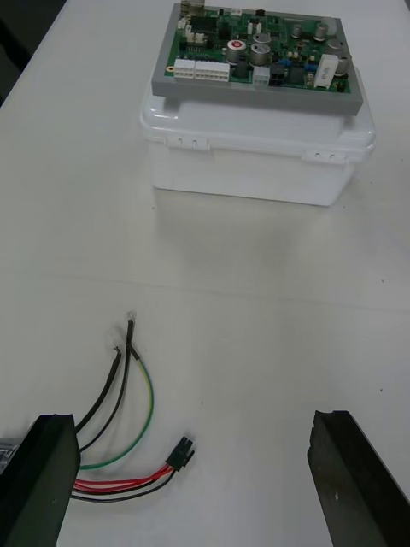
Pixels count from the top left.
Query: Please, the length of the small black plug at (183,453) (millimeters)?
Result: ~25 mm
